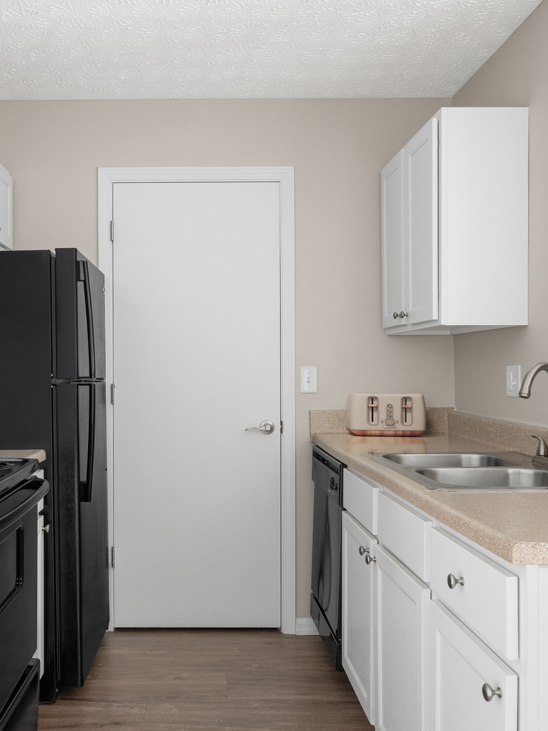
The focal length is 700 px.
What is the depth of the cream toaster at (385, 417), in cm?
307.8
